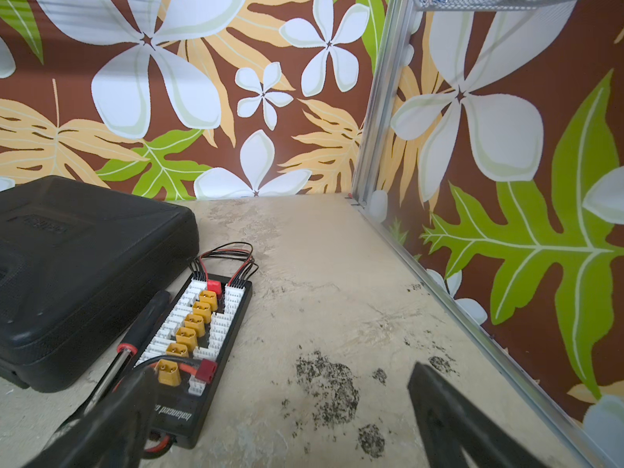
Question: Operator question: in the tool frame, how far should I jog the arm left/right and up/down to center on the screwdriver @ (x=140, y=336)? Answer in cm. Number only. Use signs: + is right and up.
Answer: (-11.8, -8.1)

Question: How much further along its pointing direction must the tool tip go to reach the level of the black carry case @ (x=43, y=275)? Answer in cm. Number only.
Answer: 10.2

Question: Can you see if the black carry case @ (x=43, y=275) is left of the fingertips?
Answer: yes

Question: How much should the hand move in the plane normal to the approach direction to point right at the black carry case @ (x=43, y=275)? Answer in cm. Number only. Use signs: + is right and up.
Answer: (-18.4, -2.9)

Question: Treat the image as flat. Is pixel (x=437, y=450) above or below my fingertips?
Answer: below

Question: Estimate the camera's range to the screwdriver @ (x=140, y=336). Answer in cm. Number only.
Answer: 21.8

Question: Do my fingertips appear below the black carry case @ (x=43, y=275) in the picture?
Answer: yes

